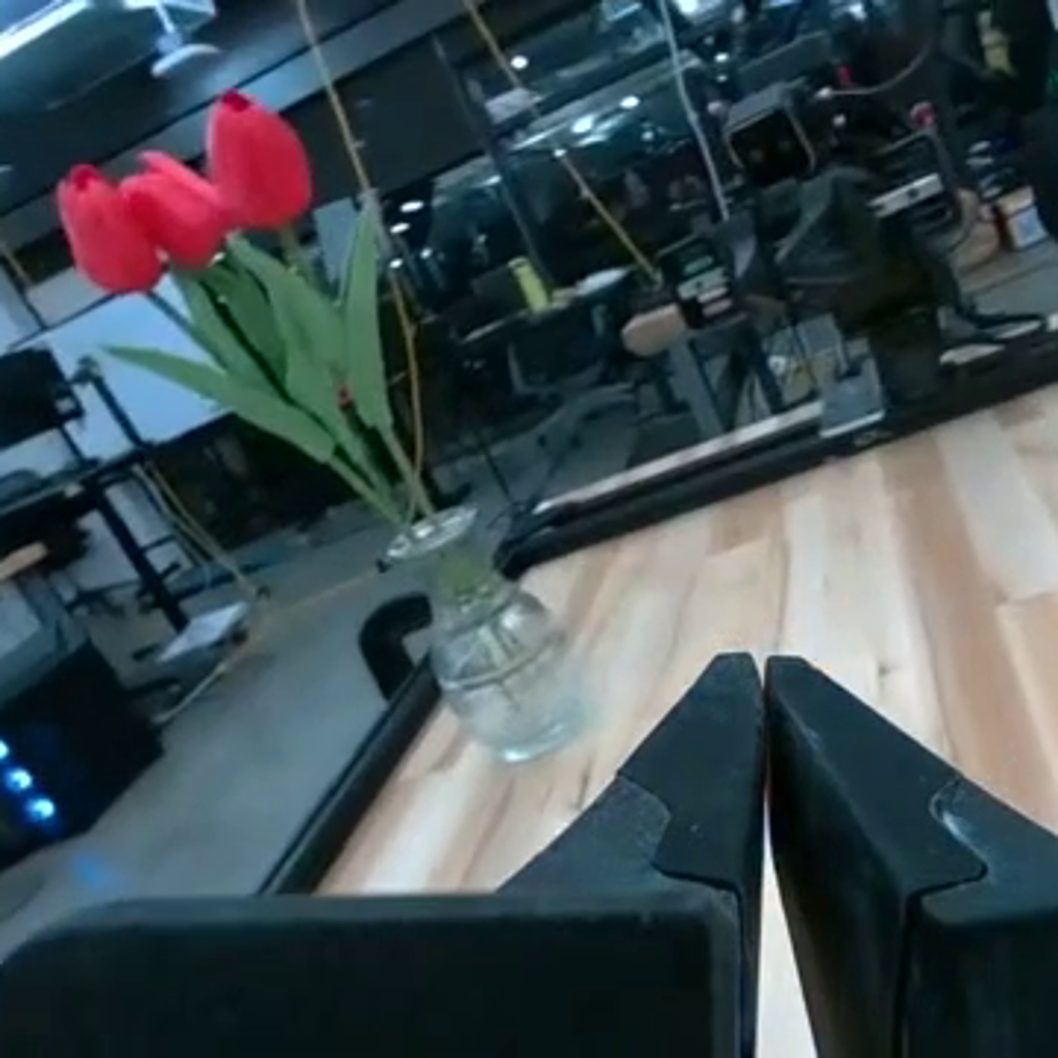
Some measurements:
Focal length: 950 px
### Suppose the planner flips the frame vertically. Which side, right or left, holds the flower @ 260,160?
Left.

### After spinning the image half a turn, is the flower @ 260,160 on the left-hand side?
No.

